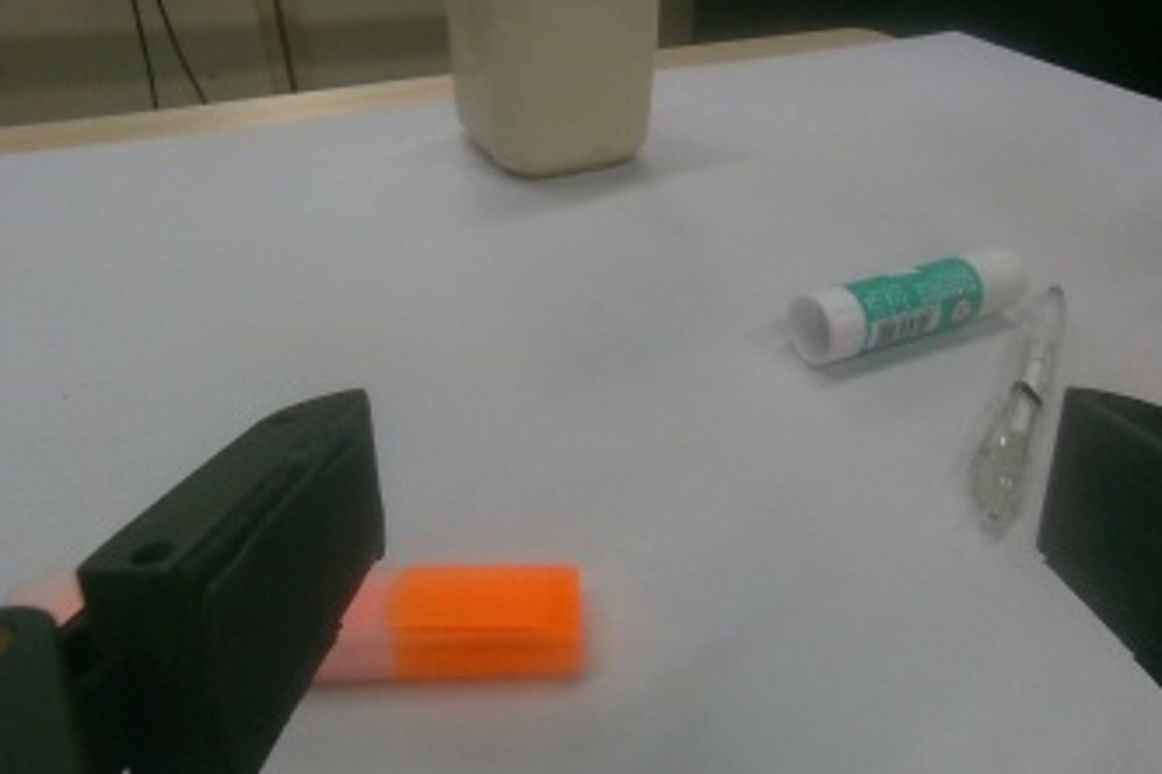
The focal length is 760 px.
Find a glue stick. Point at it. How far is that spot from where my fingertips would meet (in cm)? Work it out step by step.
Where the fingertips would meet: pixel (702, 425), depth ~ 11.4 cm
Glue stick: pixel (880, 313), depth ~ 26.2 cm
Forward = object depth - fingertip depth = 26.2 - 11.4 = 14.8 cm
Right of the fingertips ~ 7.4 cm
Down from the fingertips ~ -2.9 cm
Distance = sqrt(forward**2 + right**2 + down**2) = sqrt(14.8**2 + 7.4**2 + (-2.9)**2) = 16.8 cm
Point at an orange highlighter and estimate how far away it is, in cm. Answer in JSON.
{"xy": [442, 621], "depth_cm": 16.7}
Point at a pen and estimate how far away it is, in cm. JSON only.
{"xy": [999, 460], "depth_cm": 22.8}
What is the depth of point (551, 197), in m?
0.354
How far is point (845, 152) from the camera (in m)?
0.424
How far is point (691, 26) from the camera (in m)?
1.792
